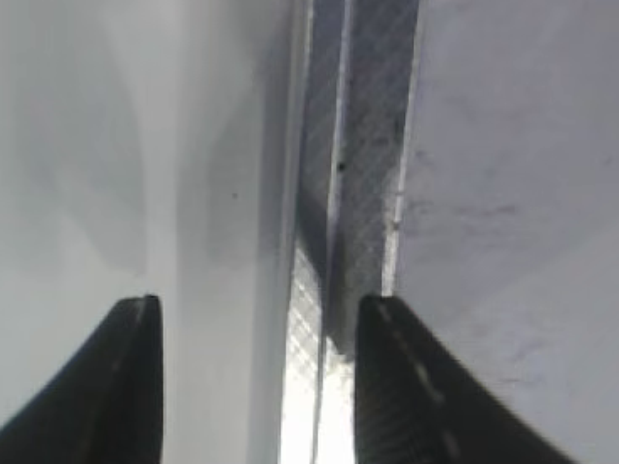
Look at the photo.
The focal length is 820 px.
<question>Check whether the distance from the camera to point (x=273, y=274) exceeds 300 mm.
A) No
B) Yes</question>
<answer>A</answer>
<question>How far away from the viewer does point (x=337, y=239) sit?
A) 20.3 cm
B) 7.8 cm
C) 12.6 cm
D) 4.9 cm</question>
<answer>C</answer>
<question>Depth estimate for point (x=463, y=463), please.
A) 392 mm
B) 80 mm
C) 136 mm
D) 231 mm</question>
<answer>B</answer>
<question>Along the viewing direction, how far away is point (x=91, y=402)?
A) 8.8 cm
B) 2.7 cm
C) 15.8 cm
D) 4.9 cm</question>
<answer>A</answer>
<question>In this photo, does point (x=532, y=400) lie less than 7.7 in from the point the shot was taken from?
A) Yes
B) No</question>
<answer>A</answer>
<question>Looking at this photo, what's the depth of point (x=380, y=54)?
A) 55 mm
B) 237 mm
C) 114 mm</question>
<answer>C</answer>
